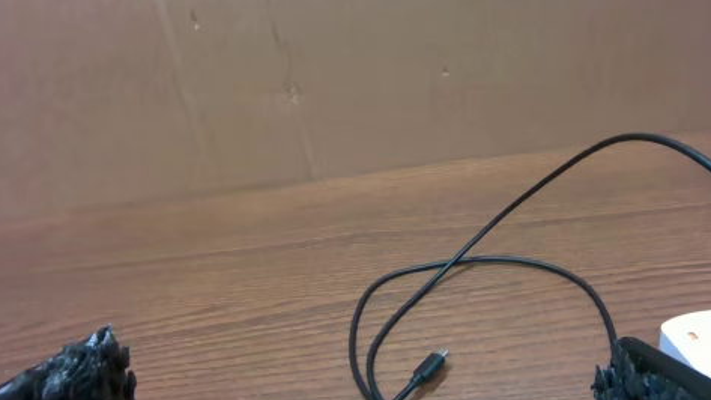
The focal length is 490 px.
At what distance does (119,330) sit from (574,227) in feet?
1.392

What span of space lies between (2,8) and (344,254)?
54.9 cm

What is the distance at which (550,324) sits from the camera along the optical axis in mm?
346

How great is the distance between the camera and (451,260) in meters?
0.430

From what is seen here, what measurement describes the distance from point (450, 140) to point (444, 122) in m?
0.025

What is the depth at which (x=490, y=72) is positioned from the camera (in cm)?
57.2

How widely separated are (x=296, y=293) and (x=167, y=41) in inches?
14.84

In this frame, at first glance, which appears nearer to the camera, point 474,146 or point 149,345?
point 149,345

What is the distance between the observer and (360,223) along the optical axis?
0.531 metres

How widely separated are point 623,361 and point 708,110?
609 mm

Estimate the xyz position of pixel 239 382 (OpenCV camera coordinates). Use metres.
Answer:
(-0.083, 0.132, 0.361)

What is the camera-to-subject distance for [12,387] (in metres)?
0.072

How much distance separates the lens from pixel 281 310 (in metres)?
0.425

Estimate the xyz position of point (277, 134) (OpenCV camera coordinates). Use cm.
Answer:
(-10.3, -8.7, 64.6)

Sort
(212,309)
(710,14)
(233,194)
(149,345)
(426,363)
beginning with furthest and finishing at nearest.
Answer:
(233,194) > (710,14) > (212,309) > (149,345) > (426,363)

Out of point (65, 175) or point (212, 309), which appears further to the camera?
point (65, 175)

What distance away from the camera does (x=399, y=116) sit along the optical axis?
612 mm

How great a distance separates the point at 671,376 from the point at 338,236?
448 millimetres

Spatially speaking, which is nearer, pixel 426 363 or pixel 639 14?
pixel 426 363

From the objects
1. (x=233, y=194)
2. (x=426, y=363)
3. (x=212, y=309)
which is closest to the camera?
(x=426, y=363)

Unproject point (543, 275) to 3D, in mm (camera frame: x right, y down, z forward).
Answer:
(153, 62, 394)

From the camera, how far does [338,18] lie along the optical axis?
570 millimetres

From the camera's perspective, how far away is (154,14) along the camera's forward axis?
59.8 cm
